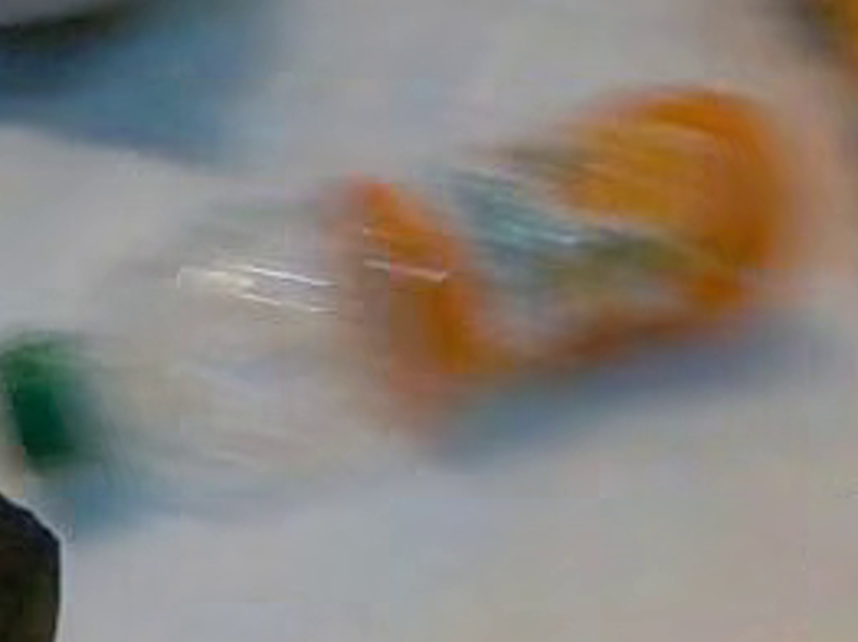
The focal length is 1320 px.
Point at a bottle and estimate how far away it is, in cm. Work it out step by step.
Pixel: (306, 339)
Opposite edges: (10, 420), (787, 196)
Apparent span = sqrt((787 - 10)^2 + (420 - 196)^2) = 809 px
Physical span: about 16.9 cm
Distance = focal length * physical span / apparent span = 1320 * 16.9 / 809 = 27.6 cm
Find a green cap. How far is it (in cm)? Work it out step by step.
Pixel: (44, 371)
Opposite edges: (32, 334), (58, 466)
Apparent span = sqrt((58 - 32)^2 + (466 - 334)^2) = 135 px
Physical span: about 2.7 cm
Distance = focal length * physical span / apparent span = 1320 * 2.7 / 135 = 26.4 cm
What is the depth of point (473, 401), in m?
0.30
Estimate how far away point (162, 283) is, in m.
0.28
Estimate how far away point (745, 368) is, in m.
0.30
